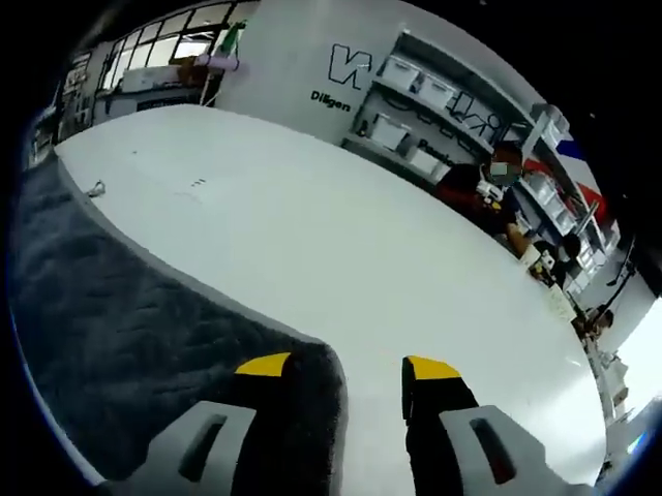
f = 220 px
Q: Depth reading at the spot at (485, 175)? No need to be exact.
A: 1.06m.
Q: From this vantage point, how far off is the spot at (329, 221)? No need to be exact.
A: 0.29m.
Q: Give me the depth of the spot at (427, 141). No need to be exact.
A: 2.03m.
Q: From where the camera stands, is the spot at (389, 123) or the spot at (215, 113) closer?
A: The spot at (215, 113).
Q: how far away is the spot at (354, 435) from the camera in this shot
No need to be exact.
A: 0.11m.
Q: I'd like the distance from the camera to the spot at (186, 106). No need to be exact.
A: 0.58m.
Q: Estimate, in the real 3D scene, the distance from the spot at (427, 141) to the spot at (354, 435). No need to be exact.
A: 2.55m.
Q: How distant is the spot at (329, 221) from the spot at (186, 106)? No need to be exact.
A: 0.93m.
